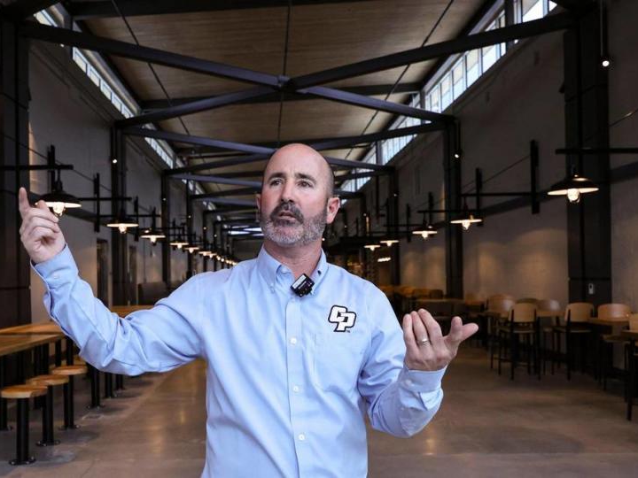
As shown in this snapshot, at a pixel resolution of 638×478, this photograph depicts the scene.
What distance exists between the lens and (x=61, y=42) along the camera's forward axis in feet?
30.9

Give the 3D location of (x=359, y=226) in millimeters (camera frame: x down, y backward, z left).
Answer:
(-625, -31143, -1948)

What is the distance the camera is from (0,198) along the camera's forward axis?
835cm

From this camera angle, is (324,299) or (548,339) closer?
(324,299)

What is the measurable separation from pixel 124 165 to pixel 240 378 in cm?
1556

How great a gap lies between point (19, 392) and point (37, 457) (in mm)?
588

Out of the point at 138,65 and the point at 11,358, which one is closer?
the point at 11,358

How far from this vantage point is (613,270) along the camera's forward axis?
906 cm

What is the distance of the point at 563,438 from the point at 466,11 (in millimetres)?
9261

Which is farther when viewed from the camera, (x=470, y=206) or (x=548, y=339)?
(x=470, y=206)

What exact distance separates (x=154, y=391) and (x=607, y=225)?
6.61 m

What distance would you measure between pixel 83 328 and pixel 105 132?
14525 millimetres

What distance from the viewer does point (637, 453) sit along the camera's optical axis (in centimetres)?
513

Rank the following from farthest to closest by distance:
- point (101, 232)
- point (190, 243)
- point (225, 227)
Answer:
1. point (225, 227)
2. point (190, 243)
3. point (101, 232)

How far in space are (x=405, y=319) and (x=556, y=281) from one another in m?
10.3

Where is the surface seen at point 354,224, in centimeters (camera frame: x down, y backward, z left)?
(-81, -3535, -192)

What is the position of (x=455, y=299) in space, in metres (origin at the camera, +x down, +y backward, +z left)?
(1.41, -14.99, -3.16)

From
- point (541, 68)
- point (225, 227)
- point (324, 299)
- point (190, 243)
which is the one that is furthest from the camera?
point (225, 227)

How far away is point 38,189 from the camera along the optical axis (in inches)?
402

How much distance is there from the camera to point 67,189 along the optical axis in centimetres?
1168

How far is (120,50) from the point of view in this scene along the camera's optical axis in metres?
10.3

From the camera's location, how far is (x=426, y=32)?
42.6 ft

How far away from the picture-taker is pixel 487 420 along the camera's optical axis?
6.33 meters
